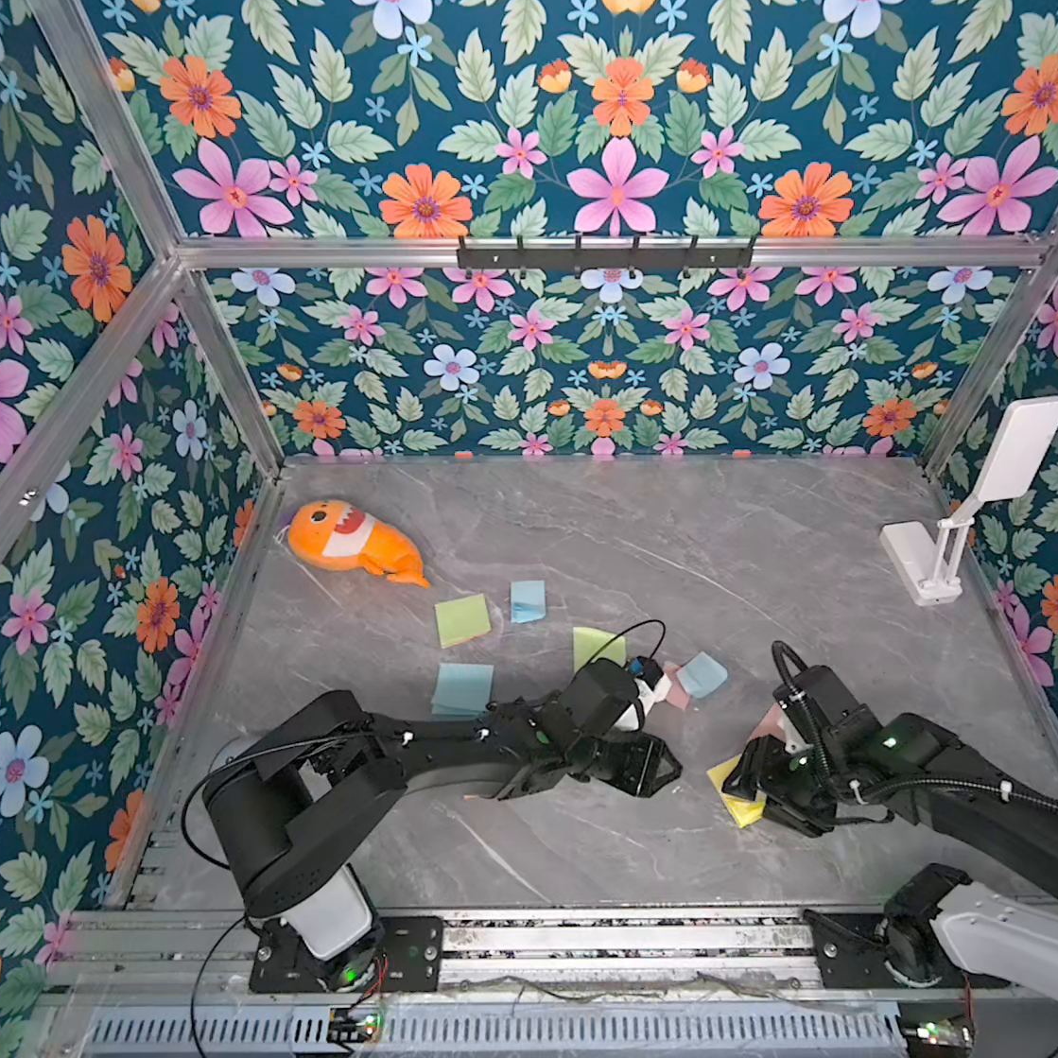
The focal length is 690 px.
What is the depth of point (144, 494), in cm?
92.4
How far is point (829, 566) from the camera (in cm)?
108.7
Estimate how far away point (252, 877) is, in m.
0.438
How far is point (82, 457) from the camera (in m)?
0.809
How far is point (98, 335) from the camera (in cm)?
82.5
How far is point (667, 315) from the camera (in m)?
1.055
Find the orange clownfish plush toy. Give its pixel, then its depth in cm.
(330, 533), 100.9 cm
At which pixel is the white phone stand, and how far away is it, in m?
(931, 565), 1.009 m
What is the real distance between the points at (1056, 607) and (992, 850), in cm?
58.6
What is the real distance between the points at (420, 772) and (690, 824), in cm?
46.6
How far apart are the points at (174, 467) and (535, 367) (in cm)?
55.6
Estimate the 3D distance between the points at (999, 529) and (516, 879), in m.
0.896
